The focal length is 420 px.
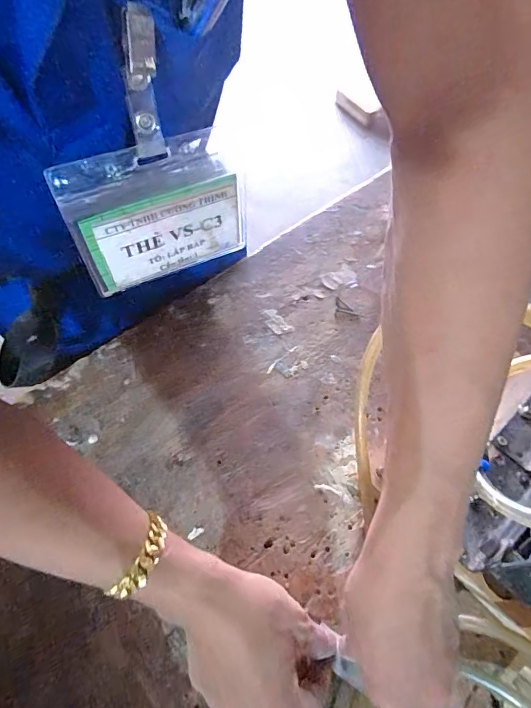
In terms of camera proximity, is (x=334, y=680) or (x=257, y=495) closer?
(x=334, y=680)

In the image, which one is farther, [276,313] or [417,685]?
[276,313]

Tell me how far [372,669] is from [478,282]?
218 mm

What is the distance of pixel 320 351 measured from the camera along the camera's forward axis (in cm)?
44.4

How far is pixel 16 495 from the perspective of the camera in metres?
0.222

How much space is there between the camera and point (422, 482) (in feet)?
0.685

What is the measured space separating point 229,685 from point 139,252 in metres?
0.261

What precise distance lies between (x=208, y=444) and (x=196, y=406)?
4.2cm

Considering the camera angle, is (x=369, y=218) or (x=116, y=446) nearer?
(x=116, y=446)

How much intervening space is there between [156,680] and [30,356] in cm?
28.1

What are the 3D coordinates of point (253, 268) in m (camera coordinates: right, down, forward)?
(-0.014, -0.102, 0.507)

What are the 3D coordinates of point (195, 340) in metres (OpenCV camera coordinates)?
(-0.074, -0.015, 0.450)

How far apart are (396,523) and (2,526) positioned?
206 mm

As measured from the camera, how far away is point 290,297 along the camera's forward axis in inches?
18.94

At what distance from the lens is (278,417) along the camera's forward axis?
410mm

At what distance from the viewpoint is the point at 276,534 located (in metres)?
0.355

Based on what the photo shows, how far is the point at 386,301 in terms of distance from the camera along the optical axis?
22.6 centimetres

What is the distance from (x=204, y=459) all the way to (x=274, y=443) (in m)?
0.067

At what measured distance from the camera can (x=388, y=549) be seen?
23.0 centimetres

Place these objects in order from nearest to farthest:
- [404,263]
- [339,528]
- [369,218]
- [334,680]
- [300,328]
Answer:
[404,263]
[334,680]
[339,528]
[300,328]
[369,218]

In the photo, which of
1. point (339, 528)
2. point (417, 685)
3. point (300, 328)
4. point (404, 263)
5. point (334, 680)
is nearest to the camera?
point (404, 263)

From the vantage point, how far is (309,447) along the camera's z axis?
394 millimetres

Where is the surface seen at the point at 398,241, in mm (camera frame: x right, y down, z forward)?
(65, -55, 206)
